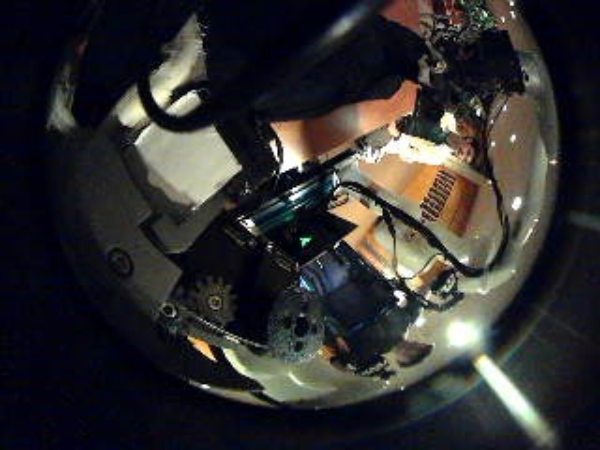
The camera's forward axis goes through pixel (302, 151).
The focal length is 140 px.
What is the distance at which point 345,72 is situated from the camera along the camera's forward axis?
0.291 metres

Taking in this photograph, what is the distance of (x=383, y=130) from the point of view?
2.760 ft

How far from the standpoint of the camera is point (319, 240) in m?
0.464

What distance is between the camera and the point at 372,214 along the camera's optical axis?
3390 mm

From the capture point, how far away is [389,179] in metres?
2.951

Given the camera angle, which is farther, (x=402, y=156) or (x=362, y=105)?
(x=402, y=156)

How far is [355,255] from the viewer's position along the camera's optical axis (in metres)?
0.702

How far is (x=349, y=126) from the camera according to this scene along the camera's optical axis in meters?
0.384

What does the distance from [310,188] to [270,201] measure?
14.4 cm

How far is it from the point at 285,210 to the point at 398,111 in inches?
23.36

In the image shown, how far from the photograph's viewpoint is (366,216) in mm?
3203

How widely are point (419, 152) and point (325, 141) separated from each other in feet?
3.365

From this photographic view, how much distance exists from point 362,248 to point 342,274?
15.078 feet

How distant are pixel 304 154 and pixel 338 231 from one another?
1.128ft

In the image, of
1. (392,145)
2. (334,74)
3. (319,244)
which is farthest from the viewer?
(392,145)

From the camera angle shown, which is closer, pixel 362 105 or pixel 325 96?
pixel 325 96

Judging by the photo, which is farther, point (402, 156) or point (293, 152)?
point (402, 156)

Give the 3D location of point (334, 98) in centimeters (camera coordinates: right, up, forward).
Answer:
(7.3, 12.0, 30.2)

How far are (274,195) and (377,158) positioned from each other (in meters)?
1.638

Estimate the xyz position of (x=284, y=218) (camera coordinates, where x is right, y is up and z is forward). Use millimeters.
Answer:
(-65, -240, 481)

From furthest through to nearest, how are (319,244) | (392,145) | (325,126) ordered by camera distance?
1. (392,145)
2. (319,244)
3. (325,126)

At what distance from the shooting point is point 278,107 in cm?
23.6

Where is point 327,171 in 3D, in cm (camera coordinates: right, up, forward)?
(8.8, -7.0, 49.5)
